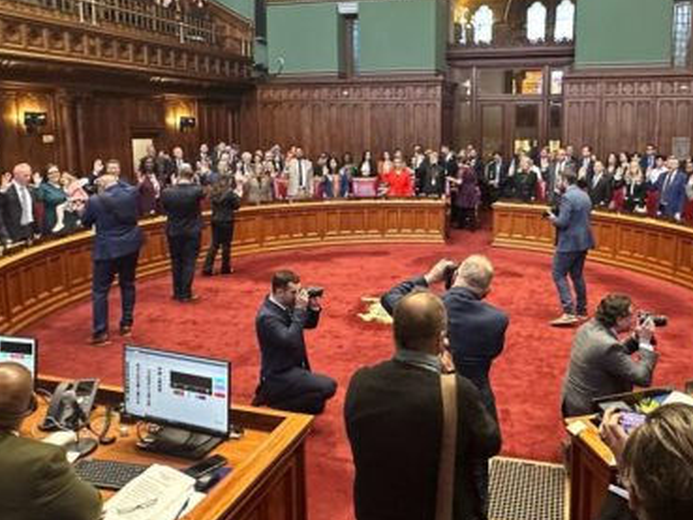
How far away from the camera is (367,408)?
6.02 ft

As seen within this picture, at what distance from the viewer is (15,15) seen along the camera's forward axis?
930 centimetres

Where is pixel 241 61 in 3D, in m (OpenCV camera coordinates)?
(-2.47, -4.96, 14.52)

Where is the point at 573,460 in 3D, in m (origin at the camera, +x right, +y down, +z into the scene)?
(1.15, 0.98, 2.94)

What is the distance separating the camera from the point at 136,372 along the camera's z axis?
2921mm

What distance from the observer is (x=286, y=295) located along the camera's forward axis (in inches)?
156

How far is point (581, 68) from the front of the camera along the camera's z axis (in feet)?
39.6

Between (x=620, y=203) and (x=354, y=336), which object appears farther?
(x=620, y=203)

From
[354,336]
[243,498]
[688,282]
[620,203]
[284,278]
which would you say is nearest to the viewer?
[243,498]

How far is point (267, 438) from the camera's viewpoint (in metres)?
2.81

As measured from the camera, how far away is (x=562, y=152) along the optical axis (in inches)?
451

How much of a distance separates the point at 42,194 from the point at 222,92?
22.2 feet

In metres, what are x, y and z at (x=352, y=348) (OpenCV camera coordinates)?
(0.11, 0.83, 6.02)

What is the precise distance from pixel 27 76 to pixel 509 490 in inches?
397

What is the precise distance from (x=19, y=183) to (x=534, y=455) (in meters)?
7.21

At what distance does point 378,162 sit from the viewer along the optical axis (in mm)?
14094

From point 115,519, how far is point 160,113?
1200 cm

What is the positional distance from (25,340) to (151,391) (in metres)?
0.76

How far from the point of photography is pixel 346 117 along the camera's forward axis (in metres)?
14.4

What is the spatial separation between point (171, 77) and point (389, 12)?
515 centimetres

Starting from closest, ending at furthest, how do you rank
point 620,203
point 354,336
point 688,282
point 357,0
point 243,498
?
point 243,498, point 354,336, point 688,282, point 620,203, point 357,0

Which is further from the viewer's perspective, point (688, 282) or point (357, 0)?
point (357, 0)

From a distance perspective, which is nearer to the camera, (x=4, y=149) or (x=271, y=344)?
(x=271, y=344)
